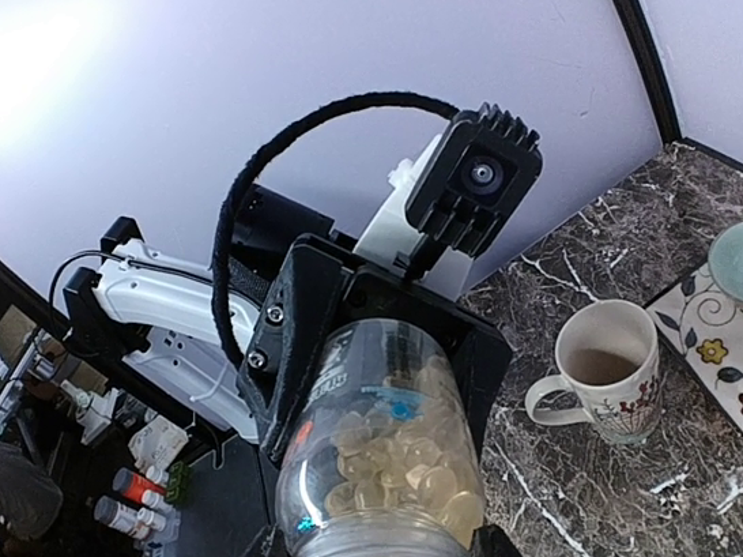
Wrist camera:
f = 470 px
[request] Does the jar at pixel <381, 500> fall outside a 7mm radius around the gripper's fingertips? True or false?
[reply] True
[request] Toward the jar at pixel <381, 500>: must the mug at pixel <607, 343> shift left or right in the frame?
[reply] Left
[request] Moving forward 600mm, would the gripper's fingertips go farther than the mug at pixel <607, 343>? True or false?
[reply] True
